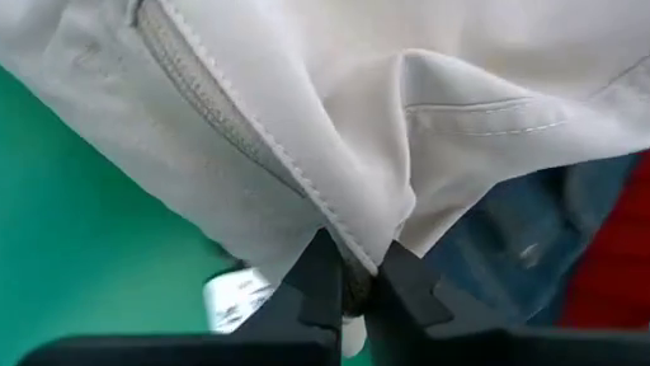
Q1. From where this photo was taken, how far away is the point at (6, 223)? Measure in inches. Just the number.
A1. 6.4

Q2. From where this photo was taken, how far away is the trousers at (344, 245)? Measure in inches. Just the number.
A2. 3.5

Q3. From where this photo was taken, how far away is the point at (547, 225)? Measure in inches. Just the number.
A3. 10.1

